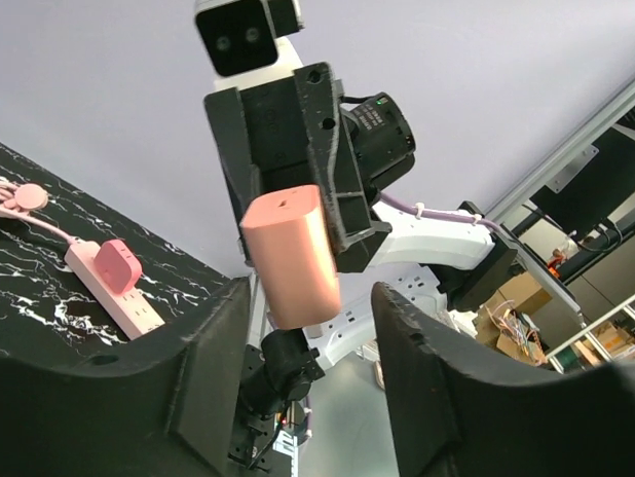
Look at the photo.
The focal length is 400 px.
Operator: Find the distance between the pink strip at (129, 312) and the camera. Give it in centimeters.
Robot: About 54.2cm.
Operator: what is distance of pixel (73, 100) to the camera
Give it in centimeters.
Robot: About 67.7cm.
Operator: How far back is pixel (8, 180) relative to pixel (381, 216), as seen by the camera, in centimeters?
Robot: About 20.5cm.
Operator: Can you tell me which is farther away, pixel (52, 345) or pixel (364, 110)?
Robot: Pixel (52, 345).
Operator: How far is pixel (41, 286) from me, looking through this camera, in centimeters?
Robot: About 51.3cm.
Operator: How far from the camera would you say pixel (589, 174) is, in centimeters?
Robot: About 83.1cm.
Operator: Checking: how far is the pink strip at (129, 312) from pixel (41, 286), in centimeters?
Robot: About 11.3cm.
